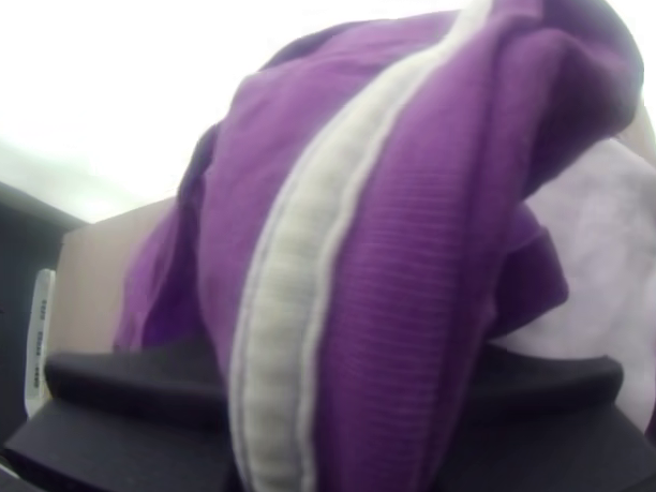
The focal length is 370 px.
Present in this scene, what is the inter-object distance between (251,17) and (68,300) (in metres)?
0.737

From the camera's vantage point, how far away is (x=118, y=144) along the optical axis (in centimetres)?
58.6

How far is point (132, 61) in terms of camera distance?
391mm

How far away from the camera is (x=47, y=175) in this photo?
772 millimetres

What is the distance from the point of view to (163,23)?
332 millimetres

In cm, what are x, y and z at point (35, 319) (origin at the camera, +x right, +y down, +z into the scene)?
(-109.6, 30.6, 104.2)

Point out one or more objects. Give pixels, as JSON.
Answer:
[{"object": "shirt", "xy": [251, 183]}]

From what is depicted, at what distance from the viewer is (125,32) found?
1.122ft

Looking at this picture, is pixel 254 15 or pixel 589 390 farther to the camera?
pixel 254 15

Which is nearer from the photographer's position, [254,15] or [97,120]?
[254,15]

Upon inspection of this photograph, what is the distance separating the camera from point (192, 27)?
33.9 cm

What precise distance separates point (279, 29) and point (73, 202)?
986 millimetres

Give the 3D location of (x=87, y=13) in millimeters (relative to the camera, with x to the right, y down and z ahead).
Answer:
(-296, -271, 306)

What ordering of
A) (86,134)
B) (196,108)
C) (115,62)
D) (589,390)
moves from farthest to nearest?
(86,134) → (196,108) → (115,62) → (589,390)

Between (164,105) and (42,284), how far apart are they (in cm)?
108.9

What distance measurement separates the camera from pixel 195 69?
1.321 ft

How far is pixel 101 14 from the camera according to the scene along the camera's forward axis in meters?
0.310

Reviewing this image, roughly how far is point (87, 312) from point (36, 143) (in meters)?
0.399
